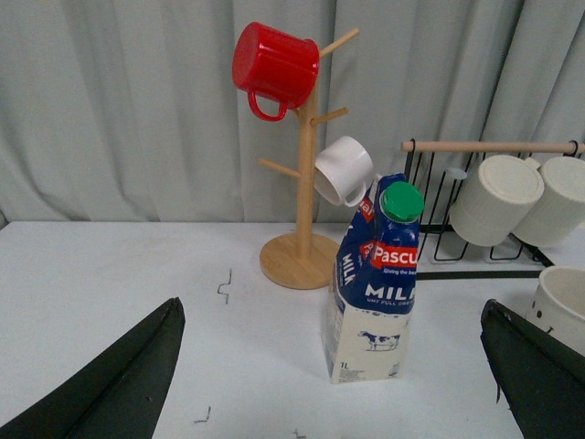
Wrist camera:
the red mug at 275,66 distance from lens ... 350 millimetres
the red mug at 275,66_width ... 85 millimetres
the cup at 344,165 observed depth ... 463 millimetres
